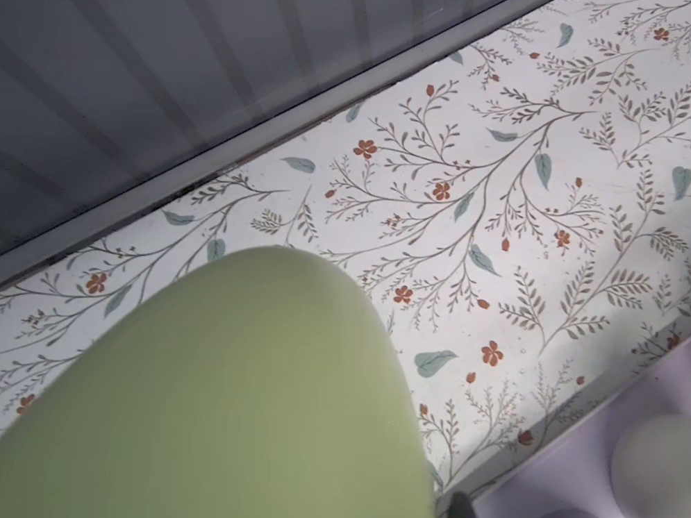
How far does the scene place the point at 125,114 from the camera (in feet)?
1.277

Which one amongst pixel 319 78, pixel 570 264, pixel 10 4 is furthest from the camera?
pixel 319 78

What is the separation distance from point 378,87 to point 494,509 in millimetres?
344

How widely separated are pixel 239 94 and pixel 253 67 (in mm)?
30

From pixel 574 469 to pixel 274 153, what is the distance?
1.098 feet

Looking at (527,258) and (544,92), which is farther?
(544,92)

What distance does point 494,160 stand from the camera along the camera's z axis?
0.389m

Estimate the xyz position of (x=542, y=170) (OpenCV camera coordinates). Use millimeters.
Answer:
(171, -72, 380)

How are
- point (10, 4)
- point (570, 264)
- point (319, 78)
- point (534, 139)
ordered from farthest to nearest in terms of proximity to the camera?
point (319, 78) > point (534, 139) > point (570, 264) > point (10, 4)

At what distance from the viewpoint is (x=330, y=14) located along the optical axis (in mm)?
387

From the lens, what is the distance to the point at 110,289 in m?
0.408

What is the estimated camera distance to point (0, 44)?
0.308m

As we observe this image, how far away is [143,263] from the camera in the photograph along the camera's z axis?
410 mm

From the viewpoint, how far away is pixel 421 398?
0.347 metres

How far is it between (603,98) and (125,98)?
392 mm

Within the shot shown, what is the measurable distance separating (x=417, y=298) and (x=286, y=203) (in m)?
0.133

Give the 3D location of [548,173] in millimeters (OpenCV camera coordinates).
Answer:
(175, -69, 378)

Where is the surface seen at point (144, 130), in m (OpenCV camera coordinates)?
(-0.158, -0.098, 0.410)

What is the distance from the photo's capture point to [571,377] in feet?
1.089

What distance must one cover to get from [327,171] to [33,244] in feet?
0.835

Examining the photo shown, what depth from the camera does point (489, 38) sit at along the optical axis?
422mm

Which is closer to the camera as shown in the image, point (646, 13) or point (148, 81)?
point (148, 81)
